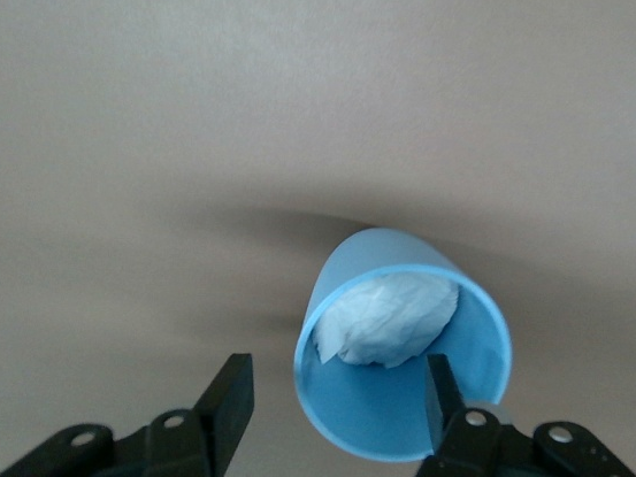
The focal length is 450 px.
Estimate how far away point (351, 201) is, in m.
0.248
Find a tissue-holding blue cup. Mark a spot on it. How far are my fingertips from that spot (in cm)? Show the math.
Where the fingertips would meet: pixel (337, 374), depth ≈ 16.4 cm
Tissue-holding blue cup: pixel (368, 408), depth ≈ 18.8 cm
Forward = object depth − fingertip depth = 18.8 − 16.4 = 2.4 cm
Right of the fingertips ≈ 1.1 cm
Down from the fingertips ≈ 2.3 cm
Straight-line distance = √(forward² + right² + down²) = √(2.4² + 1.1² + 2.3²) = 3.5 cm
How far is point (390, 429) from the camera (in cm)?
18.0
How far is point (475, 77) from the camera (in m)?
0.240
